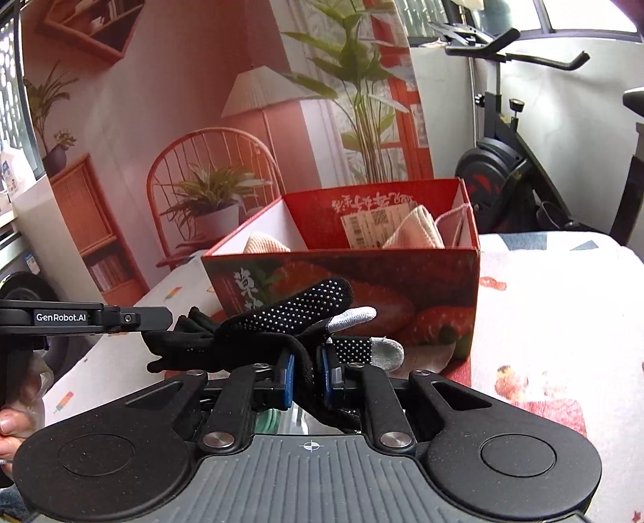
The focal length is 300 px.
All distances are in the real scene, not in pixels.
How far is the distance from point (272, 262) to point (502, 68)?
1.31 metres

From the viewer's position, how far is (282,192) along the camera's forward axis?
2.900 feet

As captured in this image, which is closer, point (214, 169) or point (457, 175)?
point (214, 169)

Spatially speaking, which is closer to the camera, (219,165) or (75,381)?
(75,381)

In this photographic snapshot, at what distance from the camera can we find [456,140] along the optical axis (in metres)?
1.17

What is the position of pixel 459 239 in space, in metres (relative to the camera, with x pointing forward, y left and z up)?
(0.297, -0.165, 0.046)

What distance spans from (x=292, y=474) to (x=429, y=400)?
0.04 meters

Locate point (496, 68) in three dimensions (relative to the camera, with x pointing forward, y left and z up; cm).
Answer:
(64.5, -61.4, 69.1)

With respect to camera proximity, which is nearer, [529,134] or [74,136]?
[74,136]

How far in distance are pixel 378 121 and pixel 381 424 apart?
93.0 cm

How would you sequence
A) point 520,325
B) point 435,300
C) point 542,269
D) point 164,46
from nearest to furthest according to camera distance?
1. point 435,300
2. point 520,325
3. point 542,269
4. point 164,46

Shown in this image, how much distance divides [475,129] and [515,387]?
4.432 ft

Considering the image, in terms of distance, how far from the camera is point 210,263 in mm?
350

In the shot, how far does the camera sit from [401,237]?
305 millimetres

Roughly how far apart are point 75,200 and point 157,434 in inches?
41.03

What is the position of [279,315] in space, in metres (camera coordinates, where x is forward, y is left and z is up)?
(0.141, 0.013, -0.016)

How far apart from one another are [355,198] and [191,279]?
39.4 centimetres

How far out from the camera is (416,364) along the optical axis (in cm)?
25.5

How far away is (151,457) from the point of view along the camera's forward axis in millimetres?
47

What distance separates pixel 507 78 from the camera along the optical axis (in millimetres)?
820

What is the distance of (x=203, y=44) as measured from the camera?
0.61 metres

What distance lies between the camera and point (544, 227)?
551 millimetres

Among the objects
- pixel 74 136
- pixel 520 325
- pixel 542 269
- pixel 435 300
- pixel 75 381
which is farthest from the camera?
pixel 74 136
